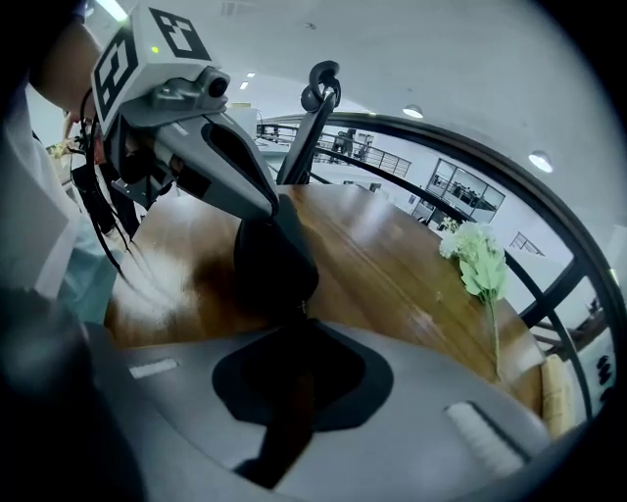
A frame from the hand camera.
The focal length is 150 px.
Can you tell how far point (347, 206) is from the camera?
31.6 centimetres.
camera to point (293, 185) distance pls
36.1 centimetres.
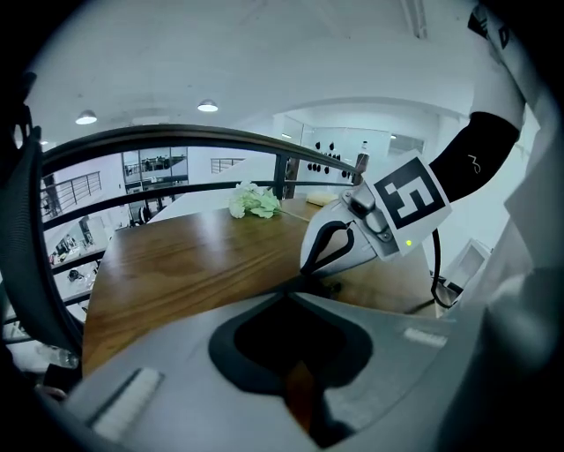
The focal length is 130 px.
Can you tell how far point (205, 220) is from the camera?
33.0 centimetres.
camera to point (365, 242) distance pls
14.4 centimetres.
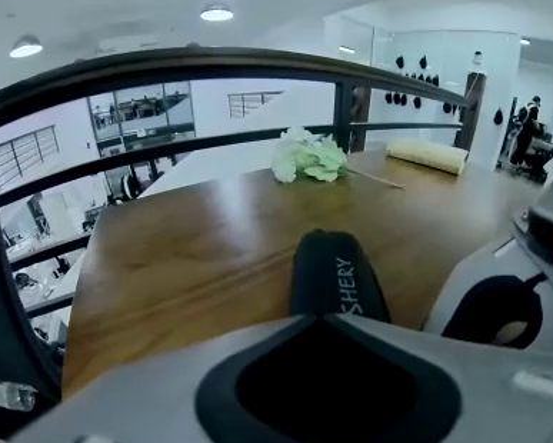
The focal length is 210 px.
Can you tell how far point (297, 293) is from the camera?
14.2 centimetres.
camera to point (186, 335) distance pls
16.6 centimetres.
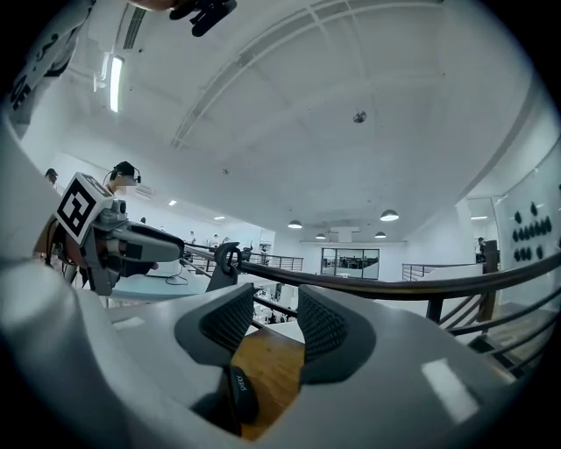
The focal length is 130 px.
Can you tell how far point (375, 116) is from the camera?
170.0 centimetres.
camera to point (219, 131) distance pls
254.0 centimetres.
